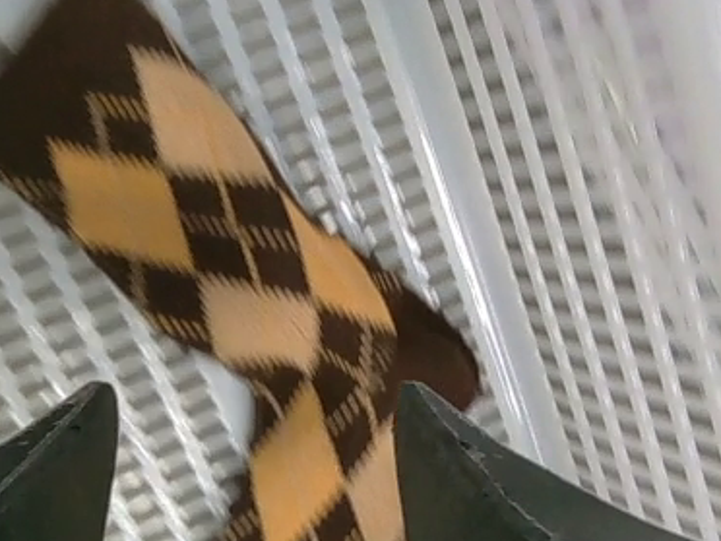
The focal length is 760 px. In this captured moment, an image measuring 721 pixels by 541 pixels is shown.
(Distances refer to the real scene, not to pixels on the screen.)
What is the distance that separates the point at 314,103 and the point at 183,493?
141 mm

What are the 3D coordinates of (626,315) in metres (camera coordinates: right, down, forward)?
(0.076, 0.013, 0.229)

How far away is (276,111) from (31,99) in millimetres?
76

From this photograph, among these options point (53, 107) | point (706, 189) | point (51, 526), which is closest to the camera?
point (51, 526)

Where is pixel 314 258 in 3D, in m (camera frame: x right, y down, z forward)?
(-0.015, -0.004, 0.246)

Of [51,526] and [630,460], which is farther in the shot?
[630,460]

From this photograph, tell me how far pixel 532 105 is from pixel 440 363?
9.2cm

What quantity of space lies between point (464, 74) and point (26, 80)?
0.14 meters

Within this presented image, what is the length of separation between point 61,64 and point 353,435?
0.15 meters

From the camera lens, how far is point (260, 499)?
257mm

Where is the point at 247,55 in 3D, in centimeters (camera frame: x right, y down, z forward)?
(-3.7, -6.9, 24.3)

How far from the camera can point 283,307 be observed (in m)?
0.24

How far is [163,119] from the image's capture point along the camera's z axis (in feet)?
0.74

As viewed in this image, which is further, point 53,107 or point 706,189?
point 53,107

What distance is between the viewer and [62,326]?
24.0 cm

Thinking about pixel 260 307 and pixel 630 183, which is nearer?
pixel 630 183

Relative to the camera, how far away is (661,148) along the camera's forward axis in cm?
19.5

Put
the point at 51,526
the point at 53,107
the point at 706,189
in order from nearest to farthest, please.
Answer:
the point at 51,526, the point at 706,189, the point at 53,107

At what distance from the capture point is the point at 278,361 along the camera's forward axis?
0.812 ft

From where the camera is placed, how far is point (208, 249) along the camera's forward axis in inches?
9.29

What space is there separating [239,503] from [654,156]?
0.17 m

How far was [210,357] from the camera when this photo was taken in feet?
0.80

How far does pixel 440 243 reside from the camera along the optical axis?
0.27 meters
